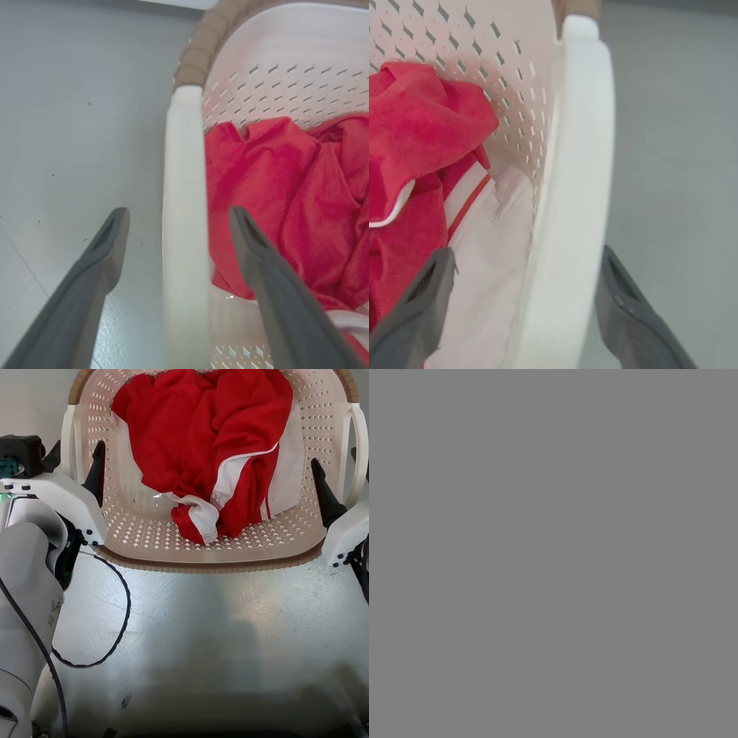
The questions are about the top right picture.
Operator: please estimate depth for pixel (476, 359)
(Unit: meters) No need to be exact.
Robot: 0.16 meters
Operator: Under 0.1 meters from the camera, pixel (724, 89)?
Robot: No
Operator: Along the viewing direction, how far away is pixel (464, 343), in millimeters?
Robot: 162 millimeters
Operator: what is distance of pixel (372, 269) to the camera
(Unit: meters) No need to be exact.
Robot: 0.14 meters
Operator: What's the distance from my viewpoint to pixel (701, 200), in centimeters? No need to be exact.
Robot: 21 centimeters
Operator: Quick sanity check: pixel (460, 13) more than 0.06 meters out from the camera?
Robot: Yes
